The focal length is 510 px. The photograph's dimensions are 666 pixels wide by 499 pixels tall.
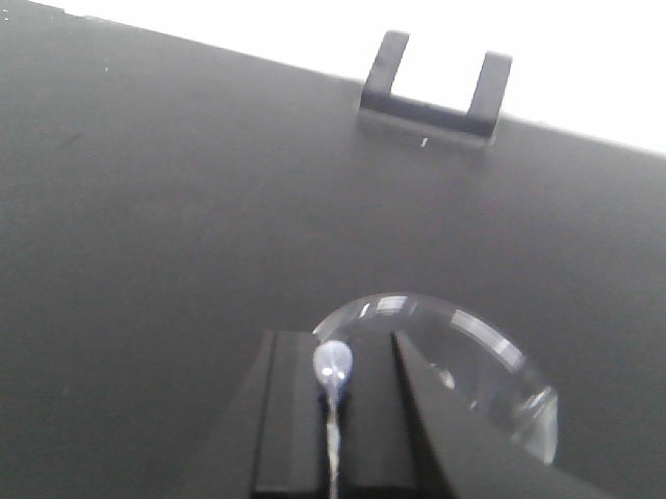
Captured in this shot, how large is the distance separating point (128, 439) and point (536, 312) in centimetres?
25.6

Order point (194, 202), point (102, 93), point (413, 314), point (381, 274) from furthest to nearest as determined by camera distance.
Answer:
point (102, 93)
point (194, 202)
point (381, 274)
point (413, 314)

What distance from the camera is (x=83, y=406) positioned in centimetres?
24.3

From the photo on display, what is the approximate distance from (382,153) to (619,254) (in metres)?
0.223

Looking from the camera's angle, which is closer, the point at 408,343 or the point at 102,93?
the point at 408,343

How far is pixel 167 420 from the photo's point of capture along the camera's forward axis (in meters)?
0.243

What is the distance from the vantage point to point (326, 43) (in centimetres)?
63.8

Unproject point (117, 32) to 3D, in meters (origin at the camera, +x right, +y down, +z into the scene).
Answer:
(-0.282, -0.263, 0.675)

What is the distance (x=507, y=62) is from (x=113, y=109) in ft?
1.380

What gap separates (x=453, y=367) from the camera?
209mm

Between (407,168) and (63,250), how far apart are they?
0.967 feet

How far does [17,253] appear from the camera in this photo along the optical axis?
32.0 cm

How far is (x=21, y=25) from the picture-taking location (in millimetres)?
653

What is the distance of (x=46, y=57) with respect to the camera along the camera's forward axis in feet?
1.897

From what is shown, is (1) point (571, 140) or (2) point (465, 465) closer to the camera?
(2) point (465, 465)

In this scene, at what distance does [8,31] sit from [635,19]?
71.3 centimetres

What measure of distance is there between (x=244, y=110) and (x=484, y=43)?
0.924 feet

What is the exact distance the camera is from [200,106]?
531 mm

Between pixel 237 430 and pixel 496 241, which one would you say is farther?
pixel 496 241

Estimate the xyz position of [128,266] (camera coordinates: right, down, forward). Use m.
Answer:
(-0.129, 0.021, 0.324)

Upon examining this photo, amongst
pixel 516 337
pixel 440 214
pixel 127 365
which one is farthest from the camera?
pixel 440 214

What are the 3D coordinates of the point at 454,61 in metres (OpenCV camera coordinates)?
(0.135, -0.192, 0.575)

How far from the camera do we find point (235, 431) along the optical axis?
0.260ft
